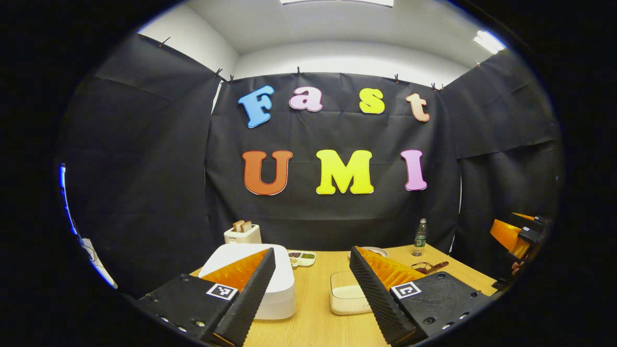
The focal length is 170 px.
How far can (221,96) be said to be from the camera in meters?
1.07

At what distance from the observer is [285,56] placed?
61.12 inches

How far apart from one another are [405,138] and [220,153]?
1.27 metres

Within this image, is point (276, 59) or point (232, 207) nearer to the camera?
point (232, 207)

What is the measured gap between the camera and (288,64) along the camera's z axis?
152.9 centimetres

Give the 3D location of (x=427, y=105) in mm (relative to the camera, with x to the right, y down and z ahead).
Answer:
(965, -646, 1003)

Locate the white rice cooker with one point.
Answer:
(281, 281)

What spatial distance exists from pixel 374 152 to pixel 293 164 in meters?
0.53

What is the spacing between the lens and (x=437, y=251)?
62.7 centimetres

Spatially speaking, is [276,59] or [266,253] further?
[276,59]

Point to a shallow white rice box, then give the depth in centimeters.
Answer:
[345, 295], 38.8 centimeters

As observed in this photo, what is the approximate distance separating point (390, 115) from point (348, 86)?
0.40 metres

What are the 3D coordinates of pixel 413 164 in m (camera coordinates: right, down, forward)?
(0.699, -0.068, 0.958)

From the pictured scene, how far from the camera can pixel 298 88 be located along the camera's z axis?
1.09 m

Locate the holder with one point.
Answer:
(428, 267)

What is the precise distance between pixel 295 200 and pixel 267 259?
883 millimetres

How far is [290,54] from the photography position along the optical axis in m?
1.56

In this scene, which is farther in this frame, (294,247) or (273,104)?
(273,104)

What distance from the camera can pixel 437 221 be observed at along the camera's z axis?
872 millimetres

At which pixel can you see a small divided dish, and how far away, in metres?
[302, 258], 0.738 metres

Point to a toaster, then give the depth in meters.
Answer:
[242, 237], 0.648 meters

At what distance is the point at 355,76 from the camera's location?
108.4cm
